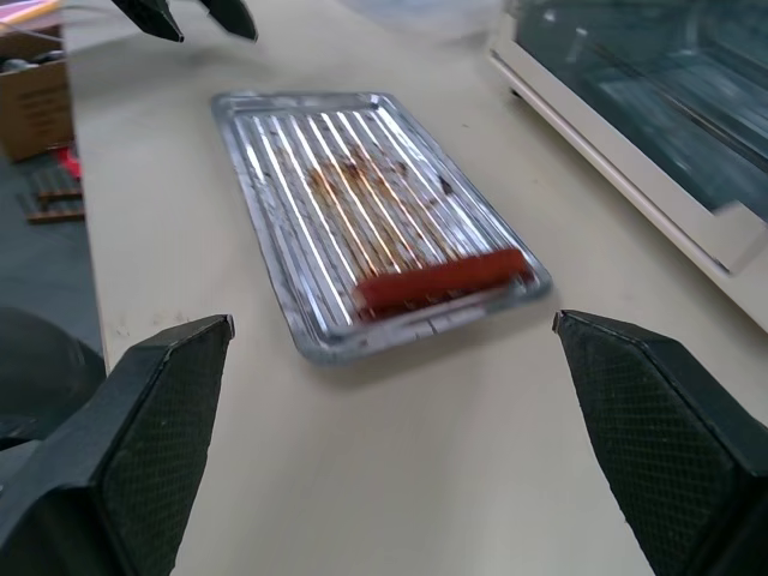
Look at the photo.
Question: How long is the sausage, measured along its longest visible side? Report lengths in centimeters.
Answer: 9.4 cm

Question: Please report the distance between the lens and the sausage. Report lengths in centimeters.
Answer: 22.5 cm

